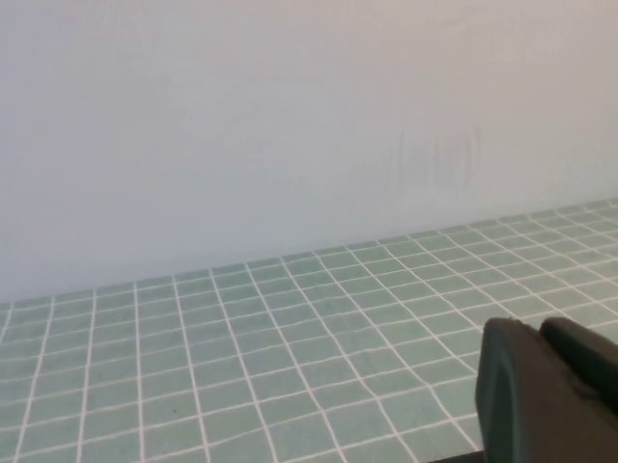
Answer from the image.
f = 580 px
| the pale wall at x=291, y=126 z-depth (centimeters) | 74.7 |
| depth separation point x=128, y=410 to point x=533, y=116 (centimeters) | 31.7 |
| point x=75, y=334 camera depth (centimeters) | 66.3 |
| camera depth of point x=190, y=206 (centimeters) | 75.8 |
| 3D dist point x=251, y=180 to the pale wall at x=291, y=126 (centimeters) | 8.7 |
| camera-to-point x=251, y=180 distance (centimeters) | 76.4 |
